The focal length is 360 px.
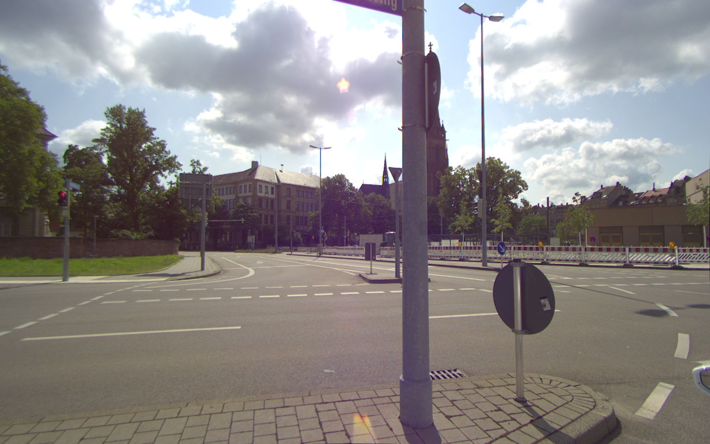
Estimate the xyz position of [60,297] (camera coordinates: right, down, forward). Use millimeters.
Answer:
(-7080, 1661, 8659)

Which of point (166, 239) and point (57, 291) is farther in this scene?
point (166, 239)

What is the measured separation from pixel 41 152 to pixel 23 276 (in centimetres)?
3040

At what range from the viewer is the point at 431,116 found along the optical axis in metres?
2.54

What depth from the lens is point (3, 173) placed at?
31.9m

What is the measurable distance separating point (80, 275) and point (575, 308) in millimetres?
16360

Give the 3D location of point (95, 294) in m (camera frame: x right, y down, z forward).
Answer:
(-6.43, 1.65, 8.94)

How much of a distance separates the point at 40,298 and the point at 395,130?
9757 mm

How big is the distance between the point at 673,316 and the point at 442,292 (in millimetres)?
4486

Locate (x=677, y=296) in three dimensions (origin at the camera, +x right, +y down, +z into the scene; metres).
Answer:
(7.56, 1.62, 8.59)

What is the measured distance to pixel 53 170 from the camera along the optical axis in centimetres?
3832

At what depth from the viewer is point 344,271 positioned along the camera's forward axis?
16.4 meters

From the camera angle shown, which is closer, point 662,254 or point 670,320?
point 670,320

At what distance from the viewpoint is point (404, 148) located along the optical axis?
2720 millimetres

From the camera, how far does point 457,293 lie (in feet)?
29.7

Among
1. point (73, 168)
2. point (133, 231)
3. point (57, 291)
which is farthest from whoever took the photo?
point (73, 168)

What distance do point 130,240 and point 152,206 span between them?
10153 millimetres

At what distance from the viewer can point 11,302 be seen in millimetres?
7891

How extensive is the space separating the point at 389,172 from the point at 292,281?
193 inches

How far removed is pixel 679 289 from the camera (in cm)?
984

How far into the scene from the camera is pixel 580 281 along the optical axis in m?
11.5

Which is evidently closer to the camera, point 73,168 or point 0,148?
point 0,148

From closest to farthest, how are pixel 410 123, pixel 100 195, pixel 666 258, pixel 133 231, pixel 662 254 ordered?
pixel 410 123
pixel 666 258
pixel 662 254
pixel 133 231
pixel 100 195
